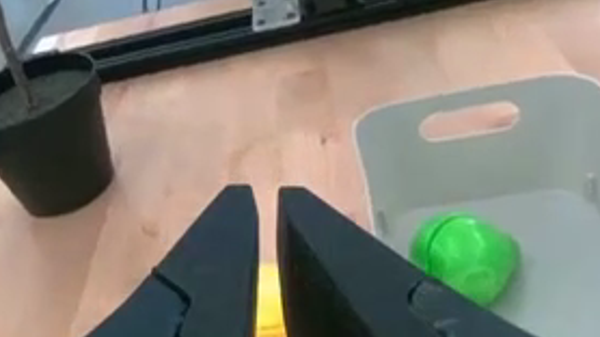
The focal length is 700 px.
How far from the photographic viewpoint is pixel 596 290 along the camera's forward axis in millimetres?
397

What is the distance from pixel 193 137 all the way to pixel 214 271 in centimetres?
54.0

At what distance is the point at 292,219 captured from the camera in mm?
95

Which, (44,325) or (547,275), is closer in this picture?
(547,275)

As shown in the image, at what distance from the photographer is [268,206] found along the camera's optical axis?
0.512m

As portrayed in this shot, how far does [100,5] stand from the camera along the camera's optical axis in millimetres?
3383

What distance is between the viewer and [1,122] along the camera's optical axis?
52.3 centimetres

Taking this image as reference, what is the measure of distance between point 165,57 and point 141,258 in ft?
0.985

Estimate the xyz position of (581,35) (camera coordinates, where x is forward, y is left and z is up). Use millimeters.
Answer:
(614, -234, 113)

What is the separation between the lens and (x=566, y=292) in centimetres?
39.9

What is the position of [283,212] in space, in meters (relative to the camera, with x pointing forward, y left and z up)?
(0.098, 0.003, -0.006)

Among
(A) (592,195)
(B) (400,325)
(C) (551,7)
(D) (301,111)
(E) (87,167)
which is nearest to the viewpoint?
(B) (400,325)

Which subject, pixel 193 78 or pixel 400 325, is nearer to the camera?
pixel 400 325

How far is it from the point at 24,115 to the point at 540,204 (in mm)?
376

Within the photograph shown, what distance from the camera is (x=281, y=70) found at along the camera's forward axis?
26.61 inches

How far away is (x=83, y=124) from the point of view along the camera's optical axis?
0.516 meters

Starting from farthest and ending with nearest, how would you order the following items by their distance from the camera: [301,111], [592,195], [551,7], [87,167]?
1. [551,7]
2. [301,111]
3. [87,167]
4. [592,195]

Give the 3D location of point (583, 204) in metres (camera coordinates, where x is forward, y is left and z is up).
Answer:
(0.449, -0.168, -0.020)

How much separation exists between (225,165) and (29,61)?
19.8 cm

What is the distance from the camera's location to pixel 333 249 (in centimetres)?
8.5

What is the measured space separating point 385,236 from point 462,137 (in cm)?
7.9

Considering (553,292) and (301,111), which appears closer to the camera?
(553,292)

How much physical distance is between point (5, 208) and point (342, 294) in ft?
1.856
